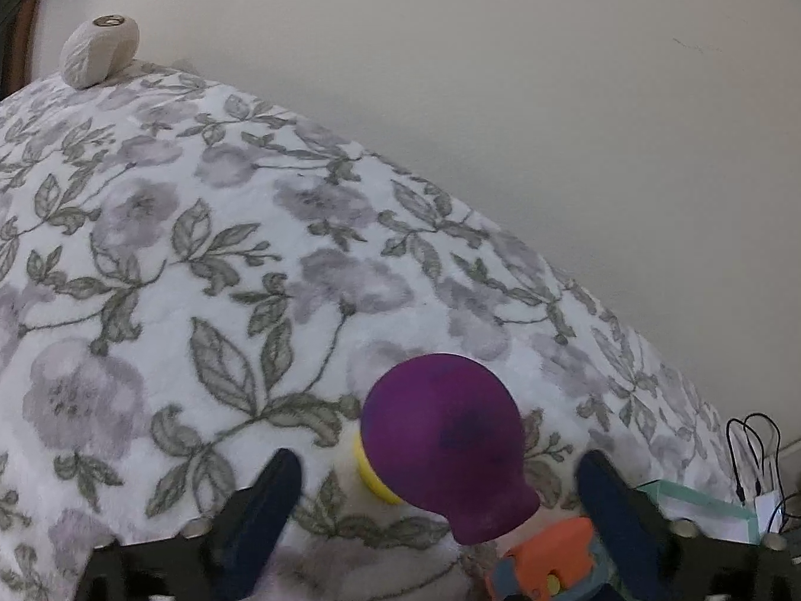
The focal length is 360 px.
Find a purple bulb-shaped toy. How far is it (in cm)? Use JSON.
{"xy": [443, 428], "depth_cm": 11.0}
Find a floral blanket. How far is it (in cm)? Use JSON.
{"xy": [196, 276], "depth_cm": 16.0}
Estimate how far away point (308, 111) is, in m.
0.310
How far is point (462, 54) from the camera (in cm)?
24.1
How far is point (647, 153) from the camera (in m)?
0.251
